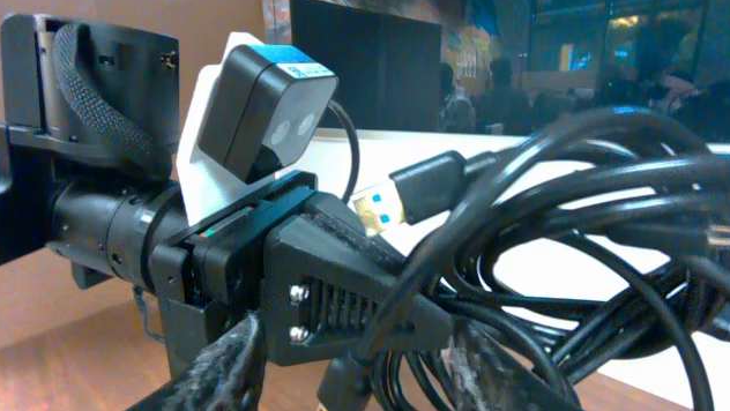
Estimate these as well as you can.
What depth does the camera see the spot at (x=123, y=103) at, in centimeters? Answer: 16.6 cm
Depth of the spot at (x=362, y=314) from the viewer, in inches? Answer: 6.2 in
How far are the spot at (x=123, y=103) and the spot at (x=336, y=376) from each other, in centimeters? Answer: 15.2 cm
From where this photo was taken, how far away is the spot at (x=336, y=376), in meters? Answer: 0.155 m
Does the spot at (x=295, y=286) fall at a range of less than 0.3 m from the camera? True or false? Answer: true
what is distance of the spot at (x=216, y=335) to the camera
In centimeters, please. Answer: 14.4 cm
